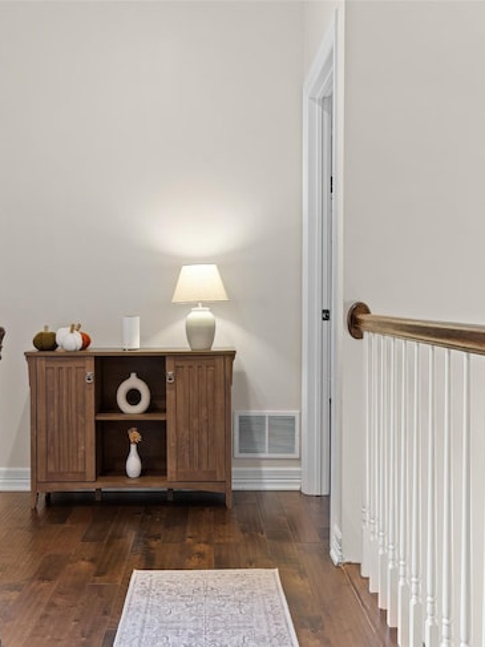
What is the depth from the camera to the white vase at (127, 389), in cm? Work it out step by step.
Opposite edges: (133, 373), (133, 414)
Actual size parallel to the image plane: about 21.9 cm
Apparent size = 414 - 373 = 41 px
Focal length: about 710 px
Distance = focal length * actual size / apparent size = 710 * 21.9 / 41 = 379.2 cm
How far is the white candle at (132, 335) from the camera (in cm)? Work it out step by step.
Opposite edges: (131, 316), (131, 350)
Actual size parallel to the image plane: about 17.9 cm
Apparent size = 350 - 316 = 34 px
Distance = focal length * actual size / apparent size = 710 * 17.9 / 34 = 373.8 cm
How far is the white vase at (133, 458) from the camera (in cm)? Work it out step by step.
Opposite edges: (133, 443), (133, 479)
Actual size parallel to the image plane: about 18.7 cm
Apparent size = 479 - 443 = 36 px
Distance = focal length * actual size / apparent size = 710 * 18.7 / 36 = 368.8 cm
